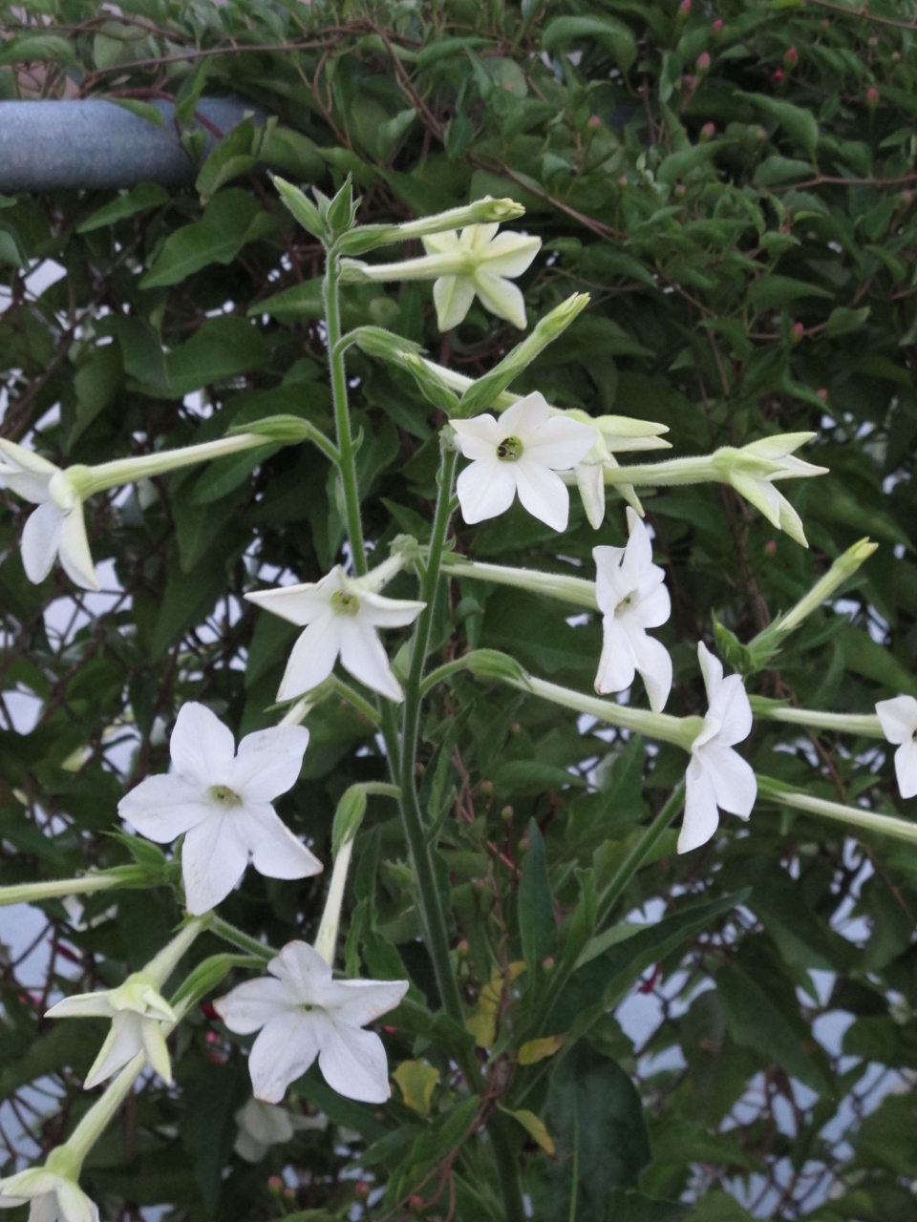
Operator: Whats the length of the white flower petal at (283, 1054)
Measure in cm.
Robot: 2.2cm
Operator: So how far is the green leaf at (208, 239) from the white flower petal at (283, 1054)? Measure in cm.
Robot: 29.4cm
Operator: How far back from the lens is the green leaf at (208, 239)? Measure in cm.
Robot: 61.3cm
